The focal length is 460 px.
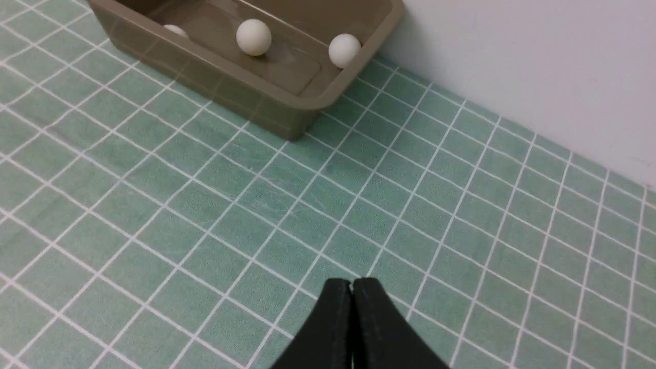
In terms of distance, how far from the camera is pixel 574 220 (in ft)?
1.717

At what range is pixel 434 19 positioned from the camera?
1.786 feet

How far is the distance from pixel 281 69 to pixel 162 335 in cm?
33.6

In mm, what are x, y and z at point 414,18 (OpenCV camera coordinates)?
(91, -208, 556)

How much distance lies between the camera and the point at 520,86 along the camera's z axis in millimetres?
555

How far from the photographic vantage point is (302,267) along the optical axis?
1.401ft

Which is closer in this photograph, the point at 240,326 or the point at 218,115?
the point at 240,326

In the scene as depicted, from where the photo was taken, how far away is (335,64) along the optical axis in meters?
0.578

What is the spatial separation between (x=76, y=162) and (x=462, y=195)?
15.48 inches

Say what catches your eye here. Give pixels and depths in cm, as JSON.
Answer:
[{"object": "box", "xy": [287, 110], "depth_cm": 44.2}]

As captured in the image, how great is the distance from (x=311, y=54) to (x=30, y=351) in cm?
43.0

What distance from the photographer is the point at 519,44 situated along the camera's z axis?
0.518 metres

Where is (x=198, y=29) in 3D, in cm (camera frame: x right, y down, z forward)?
(-17.3, -20.3, 57.9)

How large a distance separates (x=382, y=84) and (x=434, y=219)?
0.652 ft

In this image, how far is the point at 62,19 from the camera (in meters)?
0.548

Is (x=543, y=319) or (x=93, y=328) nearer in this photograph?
(x=93, y=328)

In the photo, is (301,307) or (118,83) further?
(118,83)

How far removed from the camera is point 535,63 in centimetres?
52.6
